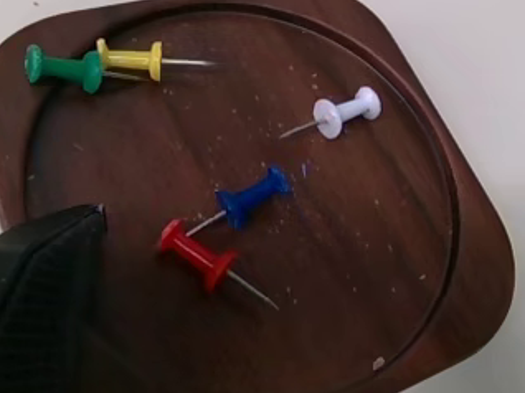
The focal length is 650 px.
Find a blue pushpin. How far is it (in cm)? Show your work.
Location: (236, 205)
Endpoints: (202, 221), (288, 182)
Size in pixels = √((288 - 202)² + (221 - 182)²) = 94 px
Physical size ≈ 2.0 cm
Distance from the camera = focal length × physical size / size in pixels = 650 × 2.0 / 94 = 13.8 cm
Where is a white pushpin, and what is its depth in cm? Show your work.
Location: (327, 116)
Endpoints: (288, 130), (379, 103)
Size in pixels = √((379 - 288)² + (130 - 103)²) = 95 px
Physical size ≈ 2.2 cm
Distance from the camera = focal length × physical size / size in pixels = 650 × 2.2 / 95 = 15.1 cm
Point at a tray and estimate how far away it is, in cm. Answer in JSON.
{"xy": [383, 260], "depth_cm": 13.3}
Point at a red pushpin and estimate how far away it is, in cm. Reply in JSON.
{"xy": [213, 265], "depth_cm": 11.8}
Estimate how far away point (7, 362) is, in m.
0.066
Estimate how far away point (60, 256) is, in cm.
8.2
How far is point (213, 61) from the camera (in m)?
0.144
